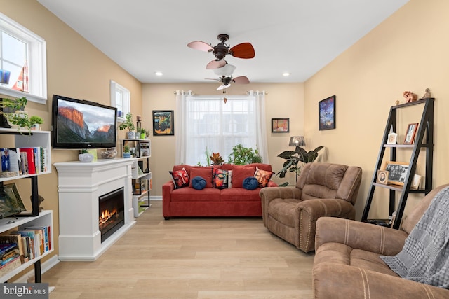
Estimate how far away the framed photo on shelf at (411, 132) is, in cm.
239.5
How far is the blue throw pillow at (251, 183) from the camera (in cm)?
435.2
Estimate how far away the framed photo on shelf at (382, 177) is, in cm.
260.4
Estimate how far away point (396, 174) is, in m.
2.492
